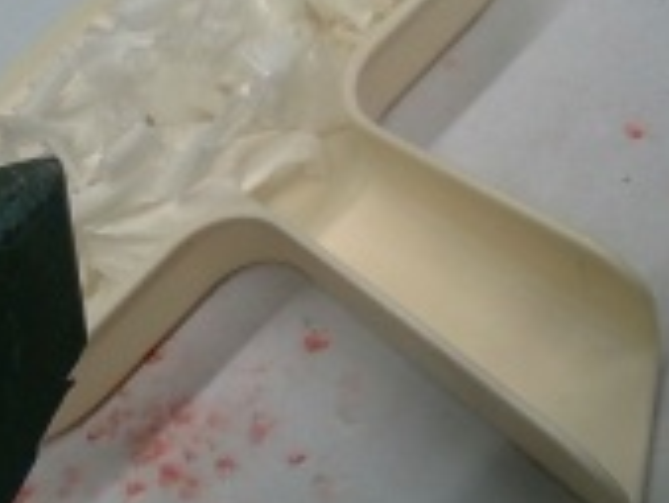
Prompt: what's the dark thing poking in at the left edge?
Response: probably a gripper finger

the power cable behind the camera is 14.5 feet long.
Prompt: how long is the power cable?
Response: 14.5 feet

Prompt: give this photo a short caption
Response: pale flakes in a container with a narrow channel

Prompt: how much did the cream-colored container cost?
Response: i can't tell its price from the photo.

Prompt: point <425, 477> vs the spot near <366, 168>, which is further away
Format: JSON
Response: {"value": "spot near <366, 168>"}

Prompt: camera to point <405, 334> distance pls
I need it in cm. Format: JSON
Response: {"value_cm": 13.9}

